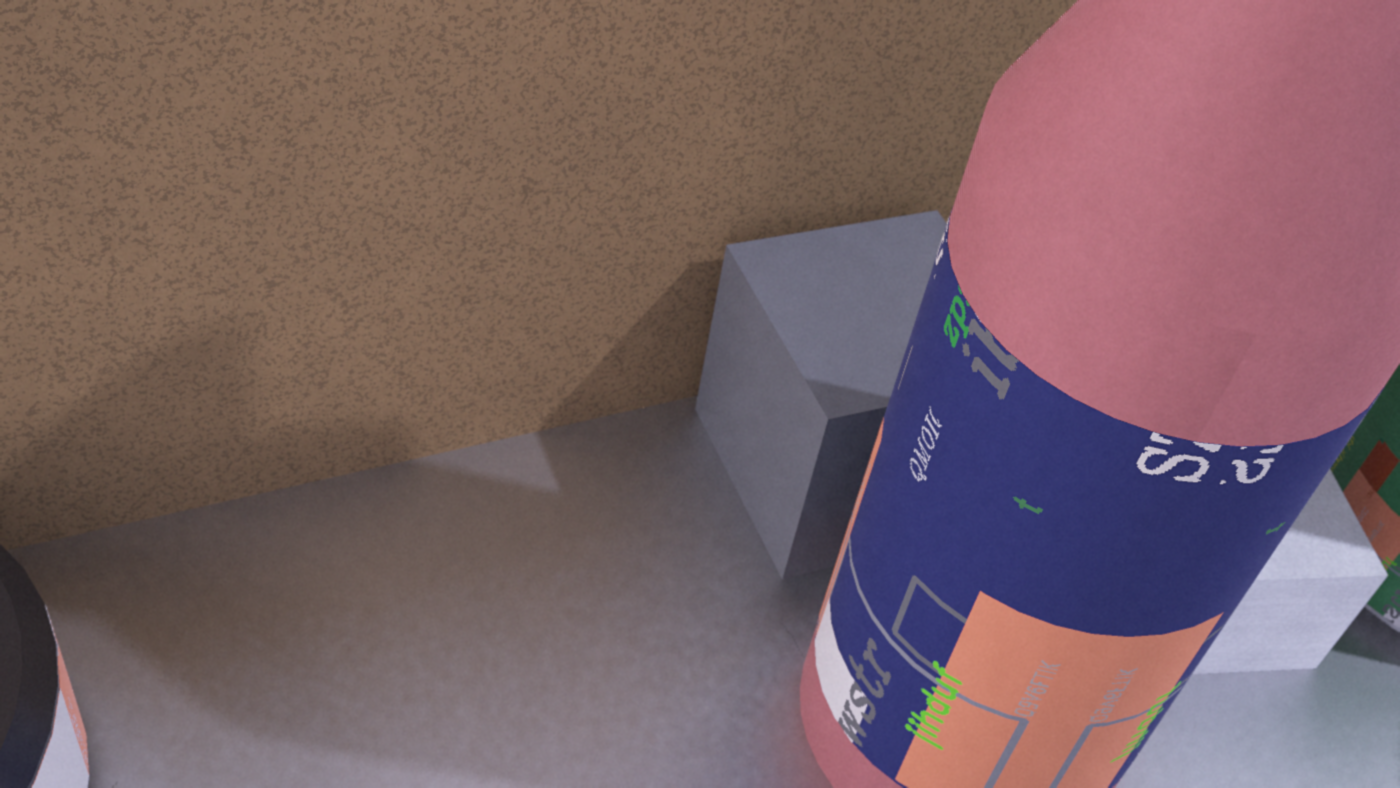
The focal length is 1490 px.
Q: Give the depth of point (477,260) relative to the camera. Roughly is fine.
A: 258 millimetres.
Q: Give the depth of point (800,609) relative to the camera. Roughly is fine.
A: 276 millimetres.
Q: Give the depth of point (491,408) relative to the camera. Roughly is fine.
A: 287 millimetres.
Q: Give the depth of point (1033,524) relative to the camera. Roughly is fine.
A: 187 millimetres.
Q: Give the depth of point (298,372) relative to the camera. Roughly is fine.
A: 260 millimetres.
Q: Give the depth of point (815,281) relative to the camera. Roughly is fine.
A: 272 millimetres.
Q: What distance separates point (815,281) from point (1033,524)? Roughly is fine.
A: 94 millimetres.
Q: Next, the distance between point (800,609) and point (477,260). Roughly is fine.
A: 87 millimetres.
